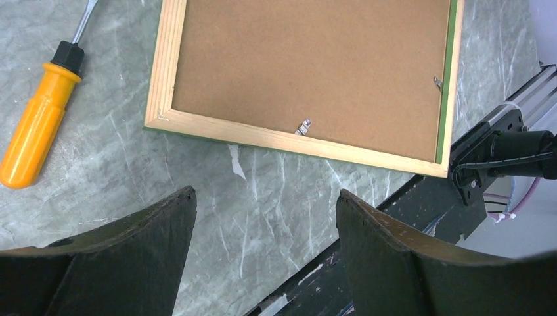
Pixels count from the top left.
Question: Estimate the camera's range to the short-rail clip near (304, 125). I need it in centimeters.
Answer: It's roughly 24.9 centimeters from the lens.

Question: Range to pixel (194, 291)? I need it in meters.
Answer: 0.218 meters, roughly.

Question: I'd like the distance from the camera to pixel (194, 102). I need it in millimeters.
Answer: Pixel (194, 102) sits about 204 millimeters away.

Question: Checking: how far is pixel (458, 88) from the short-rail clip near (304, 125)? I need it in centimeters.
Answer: Best guess: 27.1 centimeters.

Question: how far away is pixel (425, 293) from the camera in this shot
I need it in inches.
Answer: Approximately 2.4 inches.

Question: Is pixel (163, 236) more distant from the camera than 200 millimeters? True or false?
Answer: False

